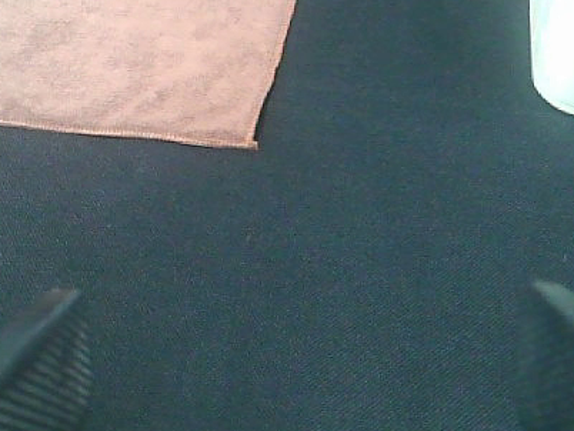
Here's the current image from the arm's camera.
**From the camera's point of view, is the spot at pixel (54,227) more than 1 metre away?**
No.

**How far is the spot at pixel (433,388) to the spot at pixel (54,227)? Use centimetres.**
Approximately 22.7 centimetres.

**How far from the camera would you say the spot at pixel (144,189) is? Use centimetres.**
Approximately 43.2 centimetres.

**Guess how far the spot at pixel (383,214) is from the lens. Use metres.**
Approximately 0.422 metres.

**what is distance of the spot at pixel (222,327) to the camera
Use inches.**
Approximately 15.1 inches.

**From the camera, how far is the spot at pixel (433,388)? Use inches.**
Approximately 14.3 inches.

